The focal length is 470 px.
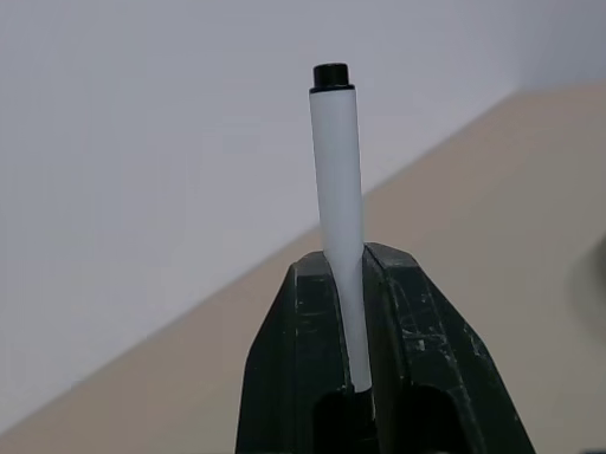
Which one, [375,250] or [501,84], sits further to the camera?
[501,84]

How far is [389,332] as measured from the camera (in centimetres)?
6.9

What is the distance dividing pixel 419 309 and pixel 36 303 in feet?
1.704

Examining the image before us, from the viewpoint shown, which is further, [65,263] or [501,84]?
[501,84]

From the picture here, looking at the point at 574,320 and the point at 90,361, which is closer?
the point at 574,320

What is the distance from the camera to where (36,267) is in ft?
1.573

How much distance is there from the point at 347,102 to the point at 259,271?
510mm

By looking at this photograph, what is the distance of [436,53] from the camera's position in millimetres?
700

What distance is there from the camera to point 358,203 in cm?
9.4

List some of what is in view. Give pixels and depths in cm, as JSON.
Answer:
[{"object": "black-capped marker", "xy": [336, 216], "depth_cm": 9.3}]

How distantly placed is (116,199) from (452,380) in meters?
0.493

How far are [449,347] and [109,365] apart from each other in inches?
21.09

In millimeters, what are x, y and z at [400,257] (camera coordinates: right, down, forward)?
(18, 6, 87)

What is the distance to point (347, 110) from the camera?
0.089m

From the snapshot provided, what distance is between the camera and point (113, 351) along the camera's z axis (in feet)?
1.782

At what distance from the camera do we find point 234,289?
572mm

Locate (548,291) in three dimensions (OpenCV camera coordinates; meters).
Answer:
(0.185, 0.049, 0.353)

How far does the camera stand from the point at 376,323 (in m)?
0.077
